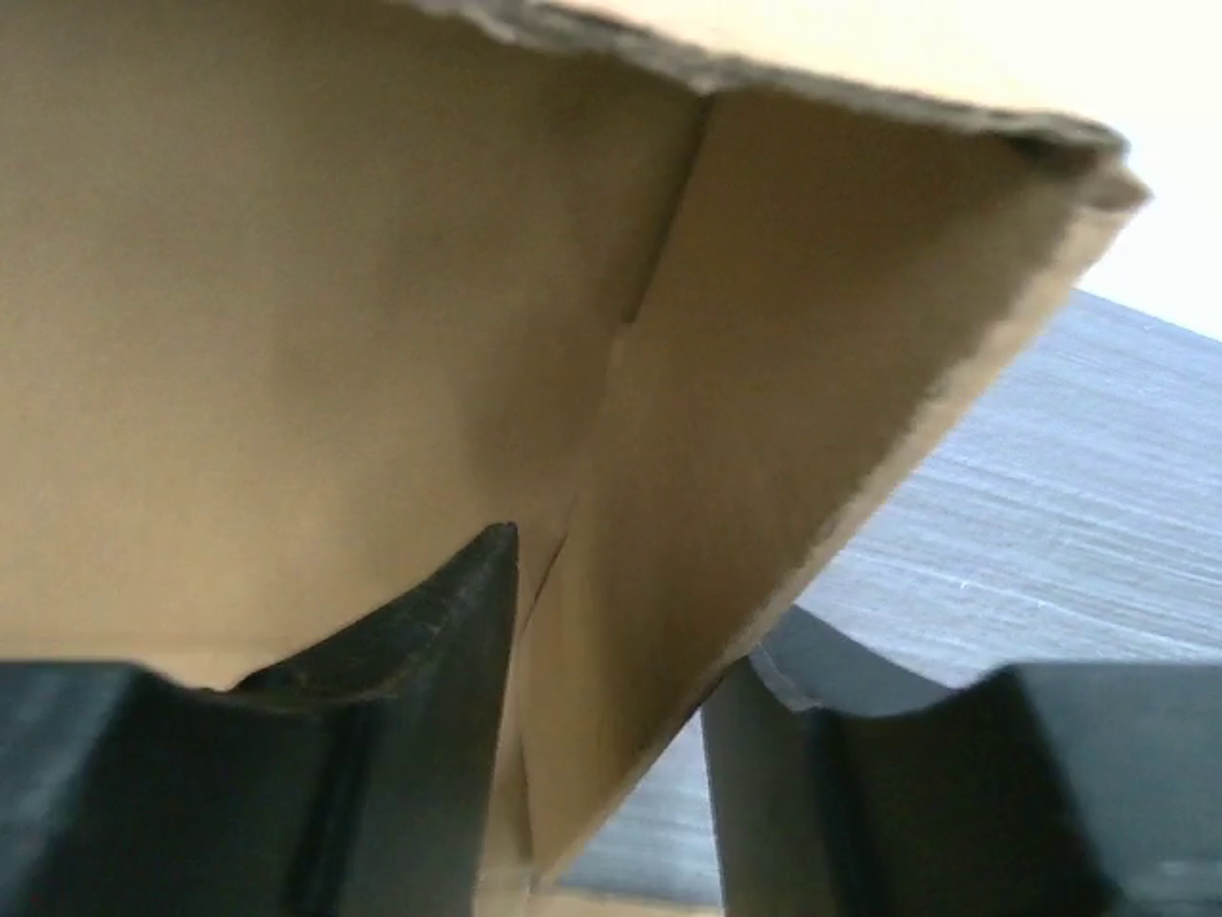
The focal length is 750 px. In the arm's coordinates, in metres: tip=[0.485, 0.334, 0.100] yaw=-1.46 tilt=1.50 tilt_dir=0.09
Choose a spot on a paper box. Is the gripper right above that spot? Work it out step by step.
Paper box: at (642, 281)
Spot straight below the gripper: (599, 548)
Error right in the picture ≈ 0.000 m
Error up in the picture ≈ 0.042 m
Picture right, in the arm's axes = (cos(yaw), sin(yaw)) = (cos(-1.46), sin(-1.46)) = (0.111, -0.994)
Picture up, in the arm's axes = (-sin(yaw), cos(yaw)) = (0.994, 0.111)
Move = error right · picture right + error up · picture up = 0.000 · (0.111, -0.994) + 0.042 · (0.994, 0.111) = (0.042, 0.005) m
Goal = tip + move = (0.485, 0.334) + (0.042, 0.005) = (0.527, 0.339) m
Distance to move = √(0.042² + 0.005²) = 0.042 m
Lined up (within 0.02 m)? 0.042 ≥ 0.02, so no
